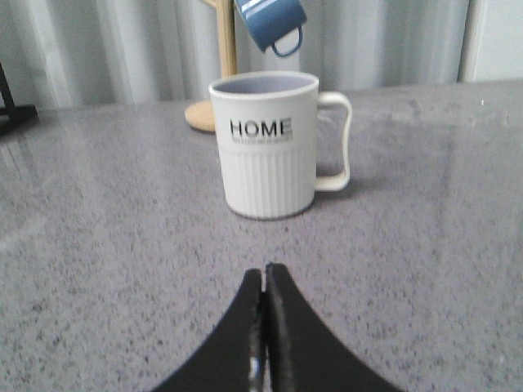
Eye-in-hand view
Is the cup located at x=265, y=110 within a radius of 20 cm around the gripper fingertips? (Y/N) Y.
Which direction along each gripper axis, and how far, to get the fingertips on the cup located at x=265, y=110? 0.2 cm right, 2.7 cm up, 16.2 cm forward.
